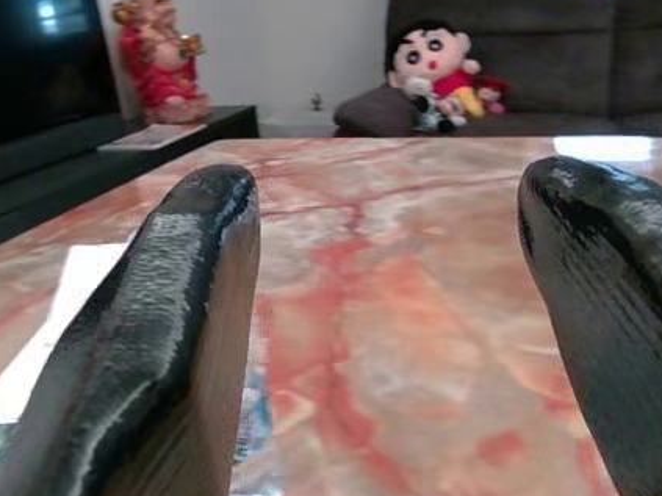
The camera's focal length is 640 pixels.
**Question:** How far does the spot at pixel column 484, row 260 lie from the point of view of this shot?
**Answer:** ~51.2 cm

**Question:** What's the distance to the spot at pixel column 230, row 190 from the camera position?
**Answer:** ~8.3 cm

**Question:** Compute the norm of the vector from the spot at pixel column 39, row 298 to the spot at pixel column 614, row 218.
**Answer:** ~53.4 cm

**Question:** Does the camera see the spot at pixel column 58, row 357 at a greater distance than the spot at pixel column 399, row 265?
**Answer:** No

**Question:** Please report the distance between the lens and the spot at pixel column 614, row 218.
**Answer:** ~7.1 cm

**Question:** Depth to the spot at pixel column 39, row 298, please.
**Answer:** ~52.6 cm

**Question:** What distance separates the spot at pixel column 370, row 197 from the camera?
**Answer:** ~68.3 cm

